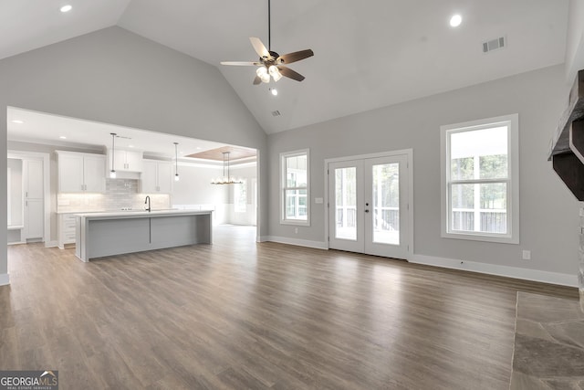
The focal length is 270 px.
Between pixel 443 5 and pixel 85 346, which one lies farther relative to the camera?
pixel 443 5

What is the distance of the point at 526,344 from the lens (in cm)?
141

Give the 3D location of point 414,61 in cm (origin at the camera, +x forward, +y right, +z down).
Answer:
(454, 205, -222)

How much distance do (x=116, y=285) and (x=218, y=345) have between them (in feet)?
7.97

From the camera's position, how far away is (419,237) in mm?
5086

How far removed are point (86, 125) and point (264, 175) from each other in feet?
13.8

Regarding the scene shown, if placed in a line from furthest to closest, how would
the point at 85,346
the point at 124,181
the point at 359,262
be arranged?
1. the point at 124,181
2. the point at 359,262
3. the point at 85,346

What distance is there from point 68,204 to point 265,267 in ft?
21.3

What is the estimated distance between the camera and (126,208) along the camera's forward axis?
8633 mm

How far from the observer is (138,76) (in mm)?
5250

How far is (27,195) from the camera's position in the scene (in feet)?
24.4

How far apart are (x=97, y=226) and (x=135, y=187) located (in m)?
3.71

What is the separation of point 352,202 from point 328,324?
383 centimetres

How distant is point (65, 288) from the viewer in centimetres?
370

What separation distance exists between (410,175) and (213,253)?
4.42m

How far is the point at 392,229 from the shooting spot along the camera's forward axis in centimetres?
548

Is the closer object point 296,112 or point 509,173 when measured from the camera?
point 509,173

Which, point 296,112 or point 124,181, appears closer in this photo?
point 296,112

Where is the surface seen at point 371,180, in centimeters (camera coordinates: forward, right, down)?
(578, 170, -31)

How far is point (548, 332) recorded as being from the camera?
1.53m

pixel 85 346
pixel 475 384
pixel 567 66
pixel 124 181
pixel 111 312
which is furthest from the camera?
pixel 124 181

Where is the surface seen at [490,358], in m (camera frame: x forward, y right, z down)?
(2.04, 1.49, 1.23)

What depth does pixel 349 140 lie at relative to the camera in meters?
6.14
